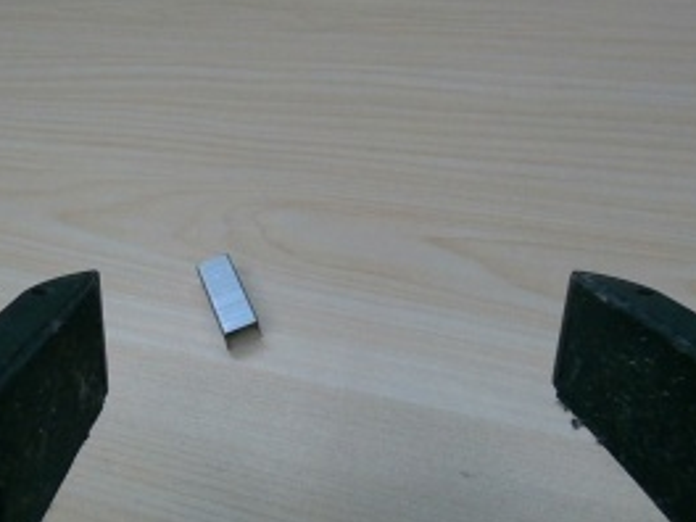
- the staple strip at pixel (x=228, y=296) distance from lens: 19 cm
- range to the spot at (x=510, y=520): 16 cm
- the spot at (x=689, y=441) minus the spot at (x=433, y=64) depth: -22 cm
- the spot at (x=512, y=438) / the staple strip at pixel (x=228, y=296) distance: 10 cm
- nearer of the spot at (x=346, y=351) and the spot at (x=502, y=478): the spot at (x=502, y=478)
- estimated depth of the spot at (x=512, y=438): 17 cm
